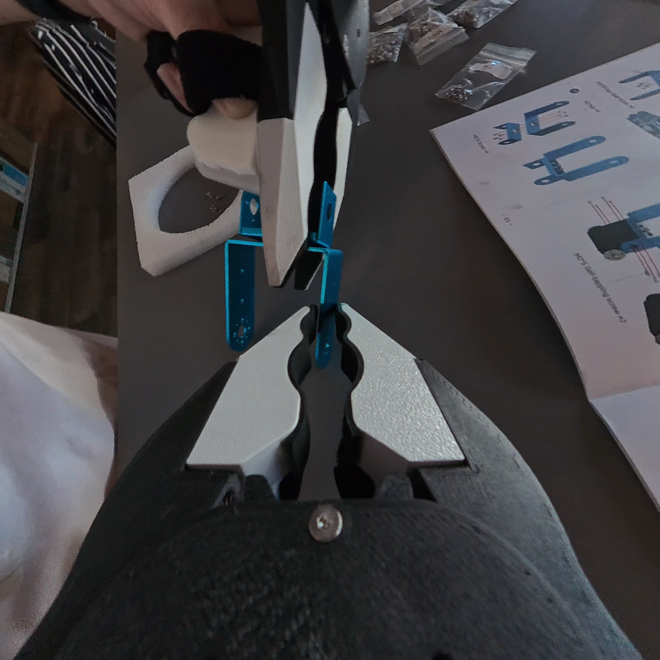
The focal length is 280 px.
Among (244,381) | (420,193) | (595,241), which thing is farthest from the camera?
(420,193)

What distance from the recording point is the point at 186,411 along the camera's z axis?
77 mm

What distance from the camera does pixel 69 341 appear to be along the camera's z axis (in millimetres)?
218

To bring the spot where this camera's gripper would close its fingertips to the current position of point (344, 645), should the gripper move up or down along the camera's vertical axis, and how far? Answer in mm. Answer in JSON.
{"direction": "down", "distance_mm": 56}

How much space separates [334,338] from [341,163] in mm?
99

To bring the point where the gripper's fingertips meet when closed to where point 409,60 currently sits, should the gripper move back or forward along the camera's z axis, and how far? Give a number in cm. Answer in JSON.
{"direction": "forward", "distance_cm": 9.2}

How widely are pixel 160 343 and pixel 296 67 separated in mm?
178

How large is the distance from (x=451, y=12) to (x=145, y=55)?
1.330 ft

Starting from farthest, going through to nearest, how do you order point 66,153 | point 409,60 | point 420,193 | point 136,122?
point 66,153
point 136,122
point 409,60
point 420,193

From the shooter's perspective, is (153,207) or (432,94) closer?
(432,94)

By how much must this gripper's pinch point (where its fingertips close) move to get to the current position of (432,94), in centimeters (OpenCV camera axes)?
(8.4, -17.6, 7.0)

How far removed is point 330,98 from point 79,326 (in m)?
2.340

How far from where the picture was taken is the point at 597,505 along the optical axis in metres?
0.112

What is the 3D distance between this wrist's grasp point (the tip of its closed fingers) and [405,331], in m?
0.047

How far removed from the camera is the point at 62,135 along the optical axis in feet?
9.484

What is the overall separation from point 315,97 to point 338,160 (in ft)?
0.119

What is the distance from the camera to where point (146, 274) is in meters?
0.226

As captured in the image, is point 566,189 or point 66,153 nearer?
point 566,189

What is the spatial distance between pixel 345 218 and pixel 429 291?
81 mm

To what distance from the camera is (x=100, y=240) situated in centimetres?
209.5

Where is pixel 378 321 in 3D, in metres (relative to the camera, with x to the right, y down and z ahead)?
(0.029, -0.005, 0.164)

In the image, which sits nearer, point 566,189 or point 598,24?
point 566,189

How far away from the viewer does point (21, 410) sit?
16.5cm

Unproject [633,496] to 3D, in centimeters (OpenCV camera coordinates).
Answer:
(12.1, 6.6, 11.0)

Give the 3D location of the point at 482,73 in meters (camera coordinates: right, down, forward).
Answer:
(0.119, -0.200, 0.216)

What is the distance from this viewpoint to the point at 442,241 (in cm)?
17.3

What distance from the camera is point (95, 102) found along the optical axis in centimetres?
108.3
